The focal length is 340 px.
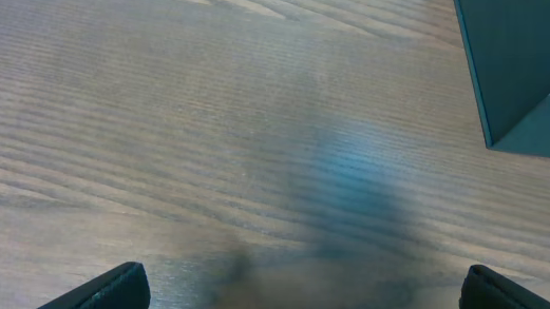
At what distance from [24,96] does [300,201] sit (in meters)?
0.181

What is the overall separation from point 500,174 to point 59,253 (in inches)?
10.35

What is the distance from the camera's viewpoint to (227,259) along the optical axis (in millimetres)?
179

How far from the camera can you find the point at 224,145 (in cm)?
21.4

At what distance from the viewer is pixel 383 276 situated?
17.9 cm

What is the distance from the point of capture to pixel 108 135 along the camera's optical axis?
0.698 ft

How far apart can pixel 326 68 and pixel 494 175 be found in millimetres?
138

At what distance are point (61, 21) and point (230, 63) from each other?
0.409 ft

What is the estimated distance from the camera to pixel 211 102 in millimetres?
230

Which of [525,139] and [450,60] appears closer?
[525,139]

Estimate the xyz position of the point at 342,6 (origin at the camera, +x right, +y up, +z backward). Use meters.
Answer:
(0.058, 0.126, -0.290)

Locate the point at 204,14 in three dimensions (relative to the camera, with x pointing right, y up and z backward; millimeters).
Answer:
(-54, 109, -272)

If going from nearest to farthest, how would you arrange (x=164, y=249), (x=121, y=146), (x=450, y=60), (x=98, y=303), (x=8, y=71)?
(x=98, y=303) → (x=164, y=249) → (x=121, y=146) → (x=8, y=71) → (x=450, y=60)

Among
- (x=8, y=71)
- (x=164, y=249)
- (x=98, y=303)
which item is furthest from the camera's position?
(x=8, y=71)

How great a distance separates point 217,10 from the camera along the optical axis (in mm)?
276

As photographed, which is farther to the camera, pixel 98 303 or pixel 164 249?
pixel 164 249

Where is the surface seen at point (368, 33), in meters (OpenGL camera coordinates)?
(0.077, 0.099, -0.275)

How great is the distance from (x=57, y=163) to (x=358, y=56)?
0.694ft

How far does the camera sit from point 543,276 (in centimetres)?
18.3

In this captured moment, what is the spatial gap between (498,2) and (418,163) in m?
0.135

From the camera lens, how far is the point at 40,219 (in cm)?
18.5

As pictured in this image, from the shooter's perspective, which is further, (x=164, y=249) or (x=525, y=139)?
(x=525, y=139)

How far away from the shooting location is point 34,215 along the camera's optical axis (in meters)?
0.186
